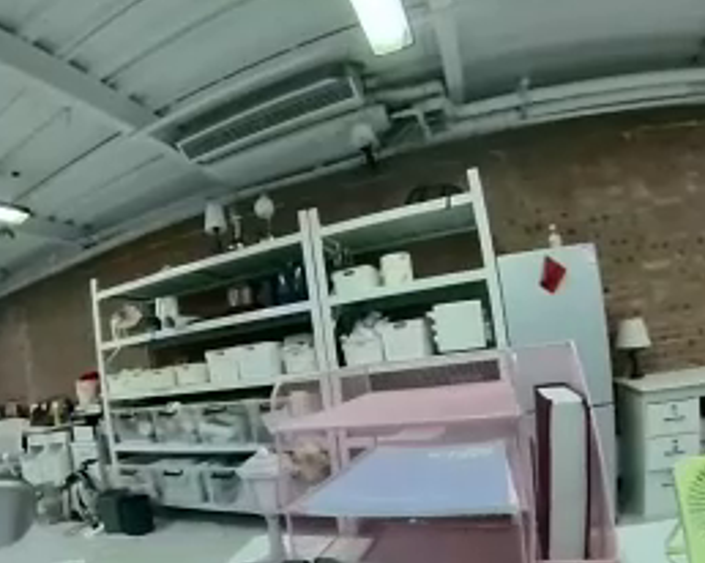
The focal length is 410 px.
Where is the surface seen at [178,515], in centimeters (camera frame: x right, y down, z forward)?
(-135.2, 180.5, 270.6)

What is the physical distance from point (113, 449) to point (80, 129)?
2474mm

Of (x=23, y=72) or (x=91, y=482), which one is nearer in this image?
(x=23, y=72)

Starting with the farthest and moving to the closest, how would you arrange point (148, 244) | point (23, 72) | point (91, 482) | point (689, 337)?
point (148, 244)
point (91, 482)
point (689, 337)
point (23, 72)

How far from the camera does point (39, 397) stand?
4.001 m

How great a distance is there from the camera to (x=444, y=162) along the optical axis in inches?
118.03

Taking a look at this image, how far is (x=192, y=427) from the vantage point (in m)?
2.615

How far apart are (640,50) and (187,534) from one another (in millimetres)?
4613

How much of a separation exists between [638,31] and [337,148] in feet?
7.268

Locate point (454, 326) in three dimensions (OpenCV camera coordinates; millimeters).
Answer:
(555, 234, 2204)

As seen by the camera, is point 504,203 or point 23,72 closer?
point 23,72

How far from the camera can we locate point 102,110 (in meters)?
2.210

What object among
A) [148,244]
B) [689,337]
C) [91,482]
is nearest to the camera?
[689,337]

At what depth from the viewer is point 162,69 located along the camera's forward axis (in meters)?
2.272

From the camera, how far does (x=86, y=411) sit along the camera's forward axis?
3.157 m

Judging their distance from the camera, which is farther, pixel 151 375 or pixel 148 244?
pixel 148 244

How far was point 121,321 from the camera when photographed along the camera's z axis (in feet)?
9.617

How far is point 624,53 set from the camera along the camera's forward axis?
2.576m

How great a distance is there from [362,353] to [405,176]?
1427mm

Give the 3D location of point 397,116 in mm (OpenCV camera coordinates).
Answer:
(304, -1096, 2718)

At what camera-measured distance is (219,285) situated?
3.336 metres

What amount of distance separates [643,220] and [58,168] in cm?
433.2

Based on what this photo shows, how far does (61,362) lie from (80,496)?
193.2 centimetres
